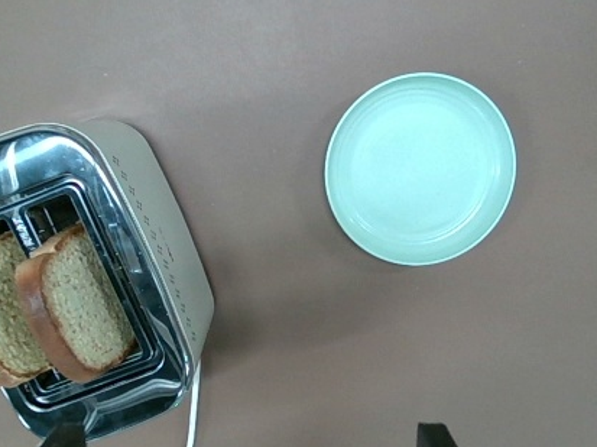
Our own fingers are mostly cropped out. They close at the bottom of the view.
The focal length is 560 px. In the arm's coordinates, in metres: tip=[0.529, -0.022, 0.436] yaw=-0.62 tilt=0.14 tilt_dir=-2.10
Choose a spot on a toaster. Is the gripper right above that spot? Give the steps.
Toaster: at (32, 181)
Where the gripper would land: (274, 189)
Error right in the picture ≈ -0.173 m
Error up in the picture ≈ 0.040 m
Picture right, in the arm's axes = (cos(yaw), sin(yaw)) = (cos(-0.62), sin(-0.62)) = (0.814, -0.581)
Picture up, in the arm's axes = (-sin(yaw), cos(yaw)) = (0.581, 0.814)
Move = error right · picture right + error up · picture up = -0.173 · (0.814, -0.581) + 0.040 · (0.581, 0.814) = (-0.118, 0.133) m
Goal = tip + move = (0.529, -0.022) + (-0.118, 0.133) = (0.411, 0.111) m
Length of the move = √((-0.118)² + 0.133²) = 0.178 m
Lined up (within 0.02 m)? 0.178 ≥ 0.02, so no
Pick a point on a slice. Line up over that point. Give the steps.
Slice: at (77, 318)
Where the gripper would land: (274, 189)
Error right in the picture ≈ -0.139 m
Error up in the picture ≈ -0.056 m
Picture right, in the arm's axes = (cos(yaw), sin(yaw)) = (cos(-0.62), sin(-0.62)) = (0.814, -0.581)
Picture up, in the arm's axes = (-sin(yaw), cos(yaw)) = (0.581, 0.814)
Move = error right · picture right + error up · picture up = -0.139 · (0.814, -0.581) + (-0.056) · (0.581, 0.814) = (-0.146, 0.035) m
Goal = tip + move = (0.529, -0.022) + (-0.146, 0.035) = (0.383, 0.013) m
Length of the move = √((-0.146)² + 0.035²) = 0.150 m
Lined up before the move (within 0.02 m)? 0.150 ≥ 0.02, so no
